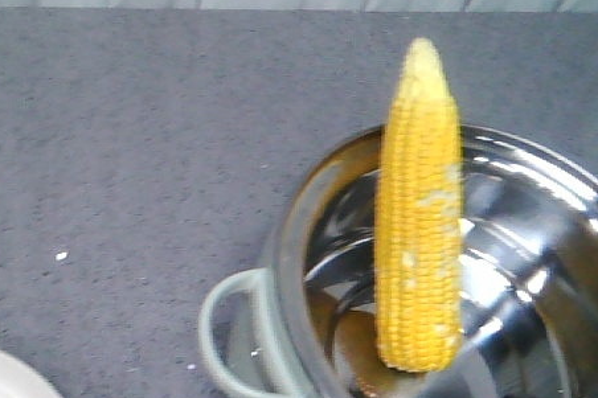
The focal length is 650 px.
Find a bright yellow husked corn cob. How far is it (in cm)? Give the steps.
Position in the image: (418, 193)
Endpoints: (417, 370), (420, 39)
Size in pixels = sqrt((420 - 417)**2 + (370 - 39)**2) = 331 px
True size ~ 18.2 cm
Distance from the camera = focal length * true size / size in pixels = 650 * 18.2 / 331 = 35.7 cm
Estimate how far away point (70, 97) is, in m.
0.517
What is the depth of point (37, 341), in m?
0.401
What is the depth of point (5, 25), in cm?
54.3
